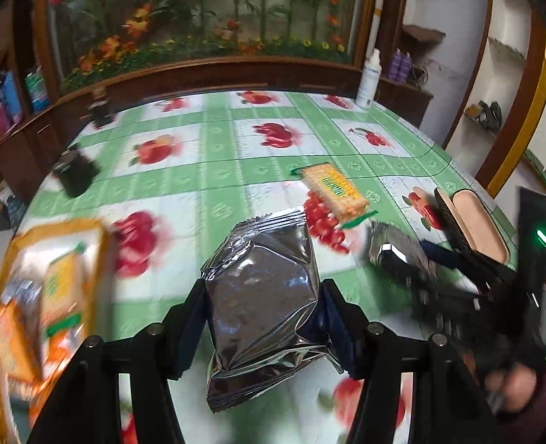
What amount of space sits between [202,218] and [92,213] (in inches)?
6.34

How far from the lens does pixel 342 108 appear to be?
1.670 feet

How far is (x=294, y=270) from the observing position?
11.0 centimetres

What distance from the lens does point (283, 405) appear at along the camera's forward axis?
0.135 m

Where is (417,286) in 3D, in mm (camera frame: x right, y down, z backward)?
(110, 48, -144)

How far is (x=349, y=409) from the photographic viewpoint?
0.437 ft

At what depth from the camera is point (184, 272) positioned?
0.666 feet

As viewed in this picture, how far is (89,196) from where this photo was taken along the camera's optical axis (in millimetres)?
252

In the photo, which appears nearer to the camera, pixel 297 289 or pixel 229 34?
pixel 297 289

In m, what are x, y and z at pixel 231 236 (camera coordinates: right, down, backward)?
(-0.022, 0.008, -0.122)

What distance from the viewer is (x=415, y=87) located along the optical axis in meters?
1.129

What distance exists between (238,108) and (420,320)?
1.585ft

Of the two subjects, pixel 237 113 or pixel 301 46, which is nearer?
pixel 237 113

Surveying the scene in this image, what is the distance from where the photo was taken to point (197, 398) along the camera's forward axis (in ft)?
0.433

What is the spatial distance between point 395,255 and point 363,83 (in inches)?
20.41

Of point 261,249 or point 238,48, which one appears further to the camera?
point 238,48

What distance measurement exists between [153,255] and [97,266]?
6.5 centimetres
